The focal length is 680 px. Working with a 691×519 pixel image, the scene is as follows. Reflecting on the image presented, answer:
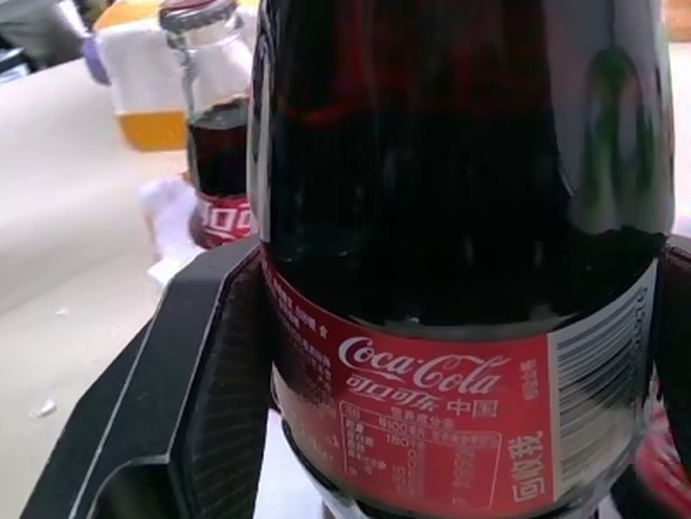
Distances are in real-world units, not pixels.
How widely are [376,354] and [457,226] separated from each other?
16mm

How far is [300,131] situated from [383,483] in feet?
0.131

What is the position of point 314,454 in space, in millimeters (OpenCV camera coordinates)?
(-4, 23, 84)

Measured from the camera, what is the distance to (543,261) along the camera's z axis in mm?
65

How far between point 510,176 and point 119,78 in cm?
49.1

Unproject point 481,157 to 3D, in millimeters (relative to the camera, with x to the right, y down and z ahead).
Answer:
(13, -9, 63)

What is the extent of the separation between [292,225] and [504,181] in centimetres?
2.2

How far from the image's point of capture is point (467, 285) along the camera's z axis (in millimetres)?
65

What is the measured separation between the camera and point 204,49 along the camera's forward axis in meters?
0.244

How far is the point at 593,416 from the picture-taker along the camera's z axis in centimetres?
7.5

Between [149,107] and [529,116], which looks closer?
[529,116]

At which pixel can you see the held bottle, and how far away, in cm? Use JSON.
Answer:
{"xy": [460, 249], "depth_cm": 6.4}

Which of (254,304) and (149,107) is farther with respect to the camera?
(149,107)

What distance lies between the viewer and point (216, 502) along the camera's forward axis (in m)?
0.068

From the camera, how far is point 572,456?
0.076 m

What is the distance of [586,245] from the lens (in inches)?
2.59

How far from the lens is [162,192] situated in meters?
0.308

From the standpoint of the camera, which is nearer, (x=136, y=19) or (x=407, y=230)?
(x=407, y=230)
